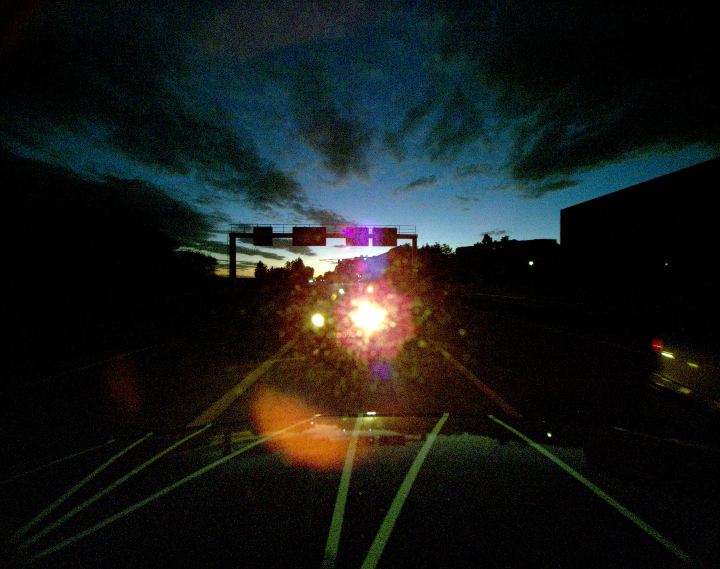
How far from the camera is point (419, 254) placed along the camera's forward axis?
2299 inches

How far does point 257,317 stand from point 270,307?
18.4 feet

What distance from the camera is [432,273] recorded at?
190 ft

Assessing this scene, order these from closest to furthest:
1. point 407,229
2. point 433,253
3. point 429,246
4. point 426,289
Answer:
point 426,289, point 407,229, point 433,253, point 429,246

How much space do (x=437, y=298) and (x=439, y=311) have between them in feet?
25.8

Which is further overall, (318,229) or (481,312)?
(318,229)

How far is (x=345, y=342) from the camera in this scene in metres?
5.04

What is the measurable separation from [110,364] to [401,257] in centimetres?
7089

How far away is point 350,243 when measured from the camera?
30.5 meters

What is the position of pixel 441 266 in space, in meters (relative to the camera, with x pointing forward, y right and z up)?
(57.89, 18.40, 4.86)

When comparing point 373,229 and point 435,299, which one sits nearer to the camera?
point 435,299

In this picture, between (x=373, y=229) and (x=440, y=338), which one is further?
(x=373, y=229)

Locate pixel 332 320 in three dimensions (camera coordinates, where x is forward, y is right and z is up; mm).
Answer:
(5536, -631, -720)

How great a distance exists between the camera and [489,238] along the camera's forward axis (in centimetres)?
6112

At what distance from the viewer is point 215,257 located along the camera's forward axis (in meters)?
28.4

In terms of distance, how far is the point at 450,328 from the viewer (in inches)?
332

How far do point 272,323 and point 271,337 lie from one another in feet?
9.46

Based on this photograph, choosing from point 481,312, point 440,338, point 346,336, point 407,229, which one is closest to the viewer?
point 346,336

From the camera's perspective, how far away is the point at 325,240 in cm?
3041

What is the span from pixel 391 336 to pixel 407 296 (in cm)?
1536

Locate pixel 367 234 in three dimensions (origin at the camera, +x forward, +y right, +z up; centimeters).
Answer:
(2982, 68, 617)

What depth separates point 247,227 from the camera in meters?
29.2

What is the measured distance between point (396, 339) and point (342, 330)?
7.74 ft
